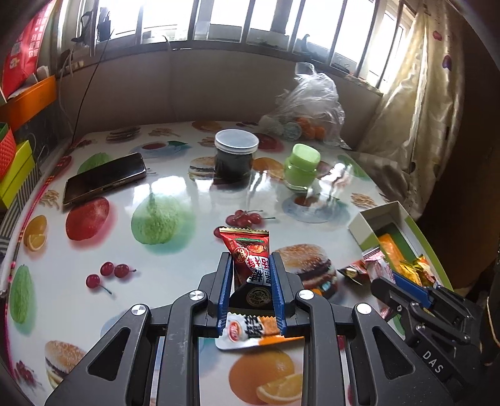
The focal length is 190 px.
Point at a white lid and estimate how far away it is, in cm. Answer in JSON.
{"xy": [231, 141], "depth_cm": 28.2}
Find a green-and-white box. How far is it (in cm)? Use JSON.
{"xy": [362, 221], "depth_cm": 24.7}
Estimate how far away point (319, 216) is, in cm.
28.8
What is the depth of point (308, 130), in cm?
44.8
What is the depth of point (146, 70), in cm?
33.7
